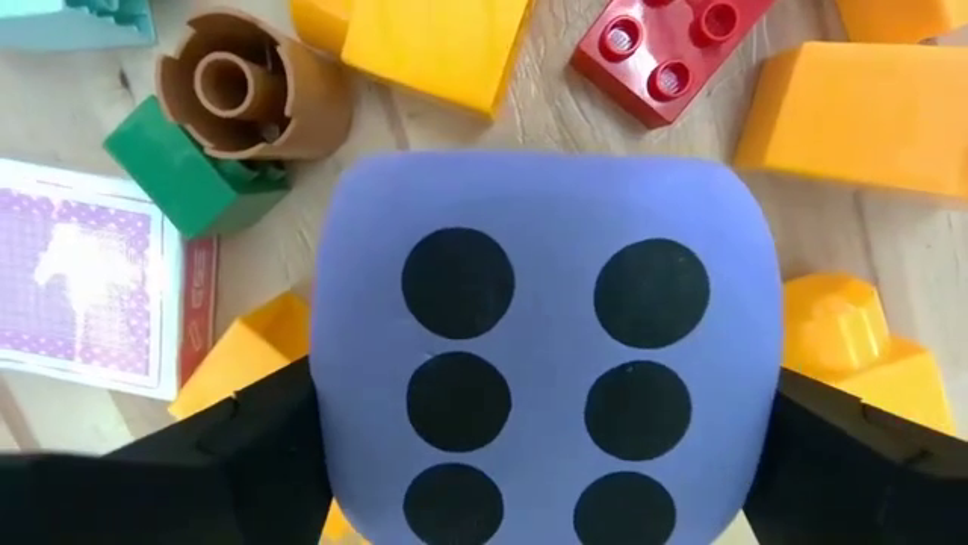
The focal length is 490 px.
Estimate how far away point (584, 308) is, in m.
0.07
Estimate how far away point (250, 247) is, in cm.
16.0
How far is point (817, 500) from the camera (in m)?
0.07
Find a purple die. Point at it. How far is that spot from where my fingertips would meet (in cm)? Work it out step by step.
Where the fingertips would meet: pixel (533, 359), depth ≈ 10.9 cm
Purple die: pixel (546, 320), depth ≈ 7.4 cm
Forward = object depth − fingertip depth = 7.4 − 10.9 = -3.5 cm
Right of the fingertips ≈ -0.1 cm
Down from the fingertips ≈ -1.2 cm
Straight-line distance = √(forward² + right² + down²) = √((-3.5)² + (-0.1)² + (-1.2)²) = 3.7 cm
